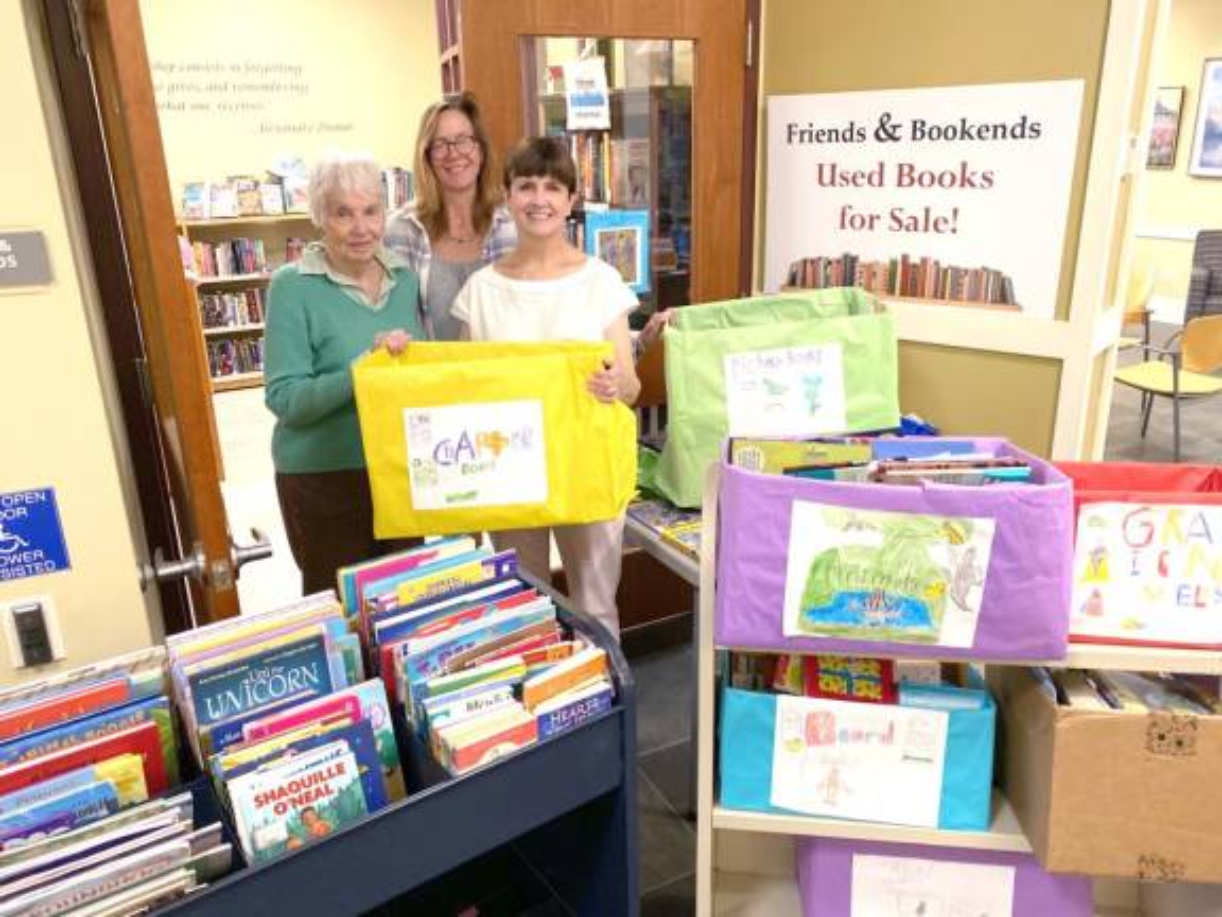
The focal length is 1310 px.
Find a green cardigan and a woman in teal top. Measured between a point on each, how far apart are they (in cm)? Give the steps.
Green cardigan: at (323, 364), depth: about 333.7 cm
Woman in teal top: at (323, 357), depth: about 333.4 cm
Gap across the image: about 1.6 cm
Depth gap = 333.7 - 333.4 = 0.3 cm
Distance = sqrt(gap across the image^2 + depth gap^2) = sqrt(1.6^2 + 0.3^2) = 1.6 cm
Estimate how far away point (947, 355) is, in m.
4.033
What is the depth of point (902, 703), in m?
2.706
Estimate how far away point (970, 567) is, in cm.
250.1
